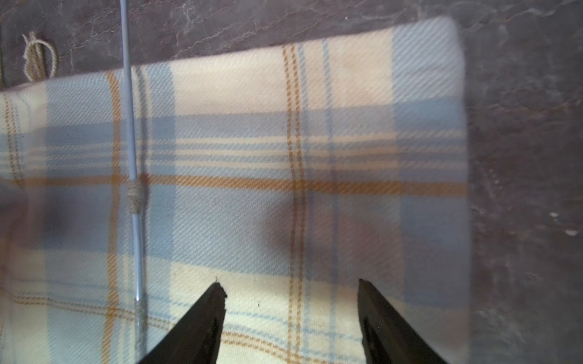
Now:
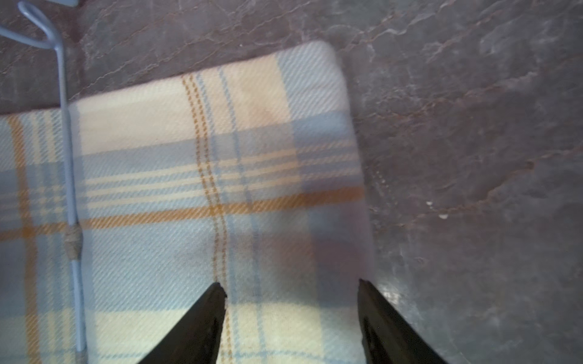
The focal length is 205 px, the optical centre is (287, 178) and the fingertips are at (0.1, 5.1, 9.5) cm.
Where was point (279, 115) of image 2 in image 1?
[380, 96]
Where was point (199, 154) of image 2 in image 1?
[290, 127]
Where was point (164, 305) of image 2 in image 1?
[239, 267]
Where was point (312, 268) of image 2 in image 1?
[400, 260]
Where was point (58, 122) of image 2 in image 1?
[158, 81]
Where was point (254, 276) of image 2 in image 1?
[332, 256]
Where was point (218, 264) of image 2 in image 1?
[296, 238]
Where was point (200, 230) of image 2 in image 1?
[280, 202]
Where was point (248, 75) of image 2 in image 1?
[354, 50]
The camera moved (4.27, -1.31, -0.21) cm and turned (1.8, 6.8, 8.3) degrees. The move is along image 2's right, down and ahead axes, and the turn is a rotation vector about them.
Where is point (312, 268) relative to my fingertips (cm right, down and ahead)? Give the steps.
In image 1: (400, 260)
Lens distortion: small
Without the rotation = (400, 260) rotated by (-1.8, -6.8, -8.3) degrees = (382, 248)
Disparity in x = 382 − 312 = 70 px
Pixels from centre = 382 − 287 = 95 px
Depth = (focal length × move right − pixels from centre × move ahead) ÷ disparity = (205 × 4.27 − 95 × (-0.21)) ÷ 70 = (875.35 − (-19.95)) ÷ 70 = 895.3 ÷ 70 = 12.8 cm
Right of the camera ≈ 1.5 cm
Down from the camera ≈ 5.3 cm
Offset = (right, down, depth) − fingertips = (1.5, 5.3, 12.8) − (0.1, 5.1, 9.5) = (1.4, 0.2, 3.3) cm
If I closed now, would that point be between the fingertips? no
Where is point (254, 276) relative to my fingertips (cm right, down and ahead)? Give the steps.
In image 1: (332, 256)
Lens distortion: small
Without the rotation = (332, 256) rotated by (-1.8, -6.8, -8.3) degrees = (319, 256)
Disparity in x = 319 − 254 = 65 px
Pixels from centre = 319 − 287 = 32 px
Depth = (focal length × move right − pixels from centre × move ahead) ÷ disparity = (205 × 4.27 − 32 × (-0.21)) ÷ 65 = (875.35 − (-6.72)) ÷ 65 = 882.07 ÷ 65 = 13.6 cm
Right of the camera ≈ -2.2 cm
Down from the camera ≈ 6.1 cm
Offset = (right, down, depth) − fingertips = (-2.2, 6.1, 13.6) − (0.1, 5.1, 9.5) = (-2.3, 1.0, 4.1) cm
If I closed now, would that point be between the fingertips? no
